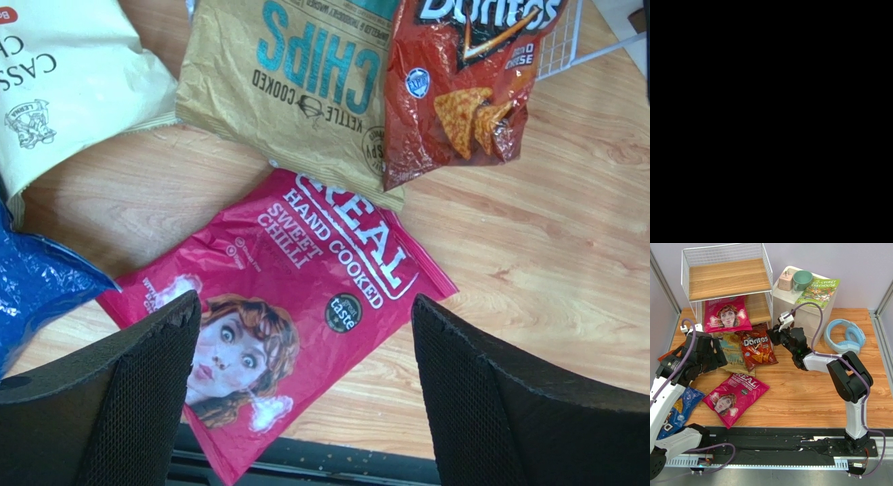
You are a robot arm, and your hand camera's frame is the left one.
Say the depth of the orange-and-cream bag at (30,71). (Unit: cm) around 26.0 cm
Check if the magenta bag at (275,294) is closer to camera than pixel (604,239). yes
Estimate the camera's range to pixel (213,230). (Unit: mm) around 344 mm
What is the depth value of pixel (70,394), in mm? around 68 mm
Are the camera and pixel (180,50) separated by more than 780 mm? no
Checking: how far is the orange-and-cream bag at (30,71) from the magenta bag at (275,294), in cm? around 22.1 cm
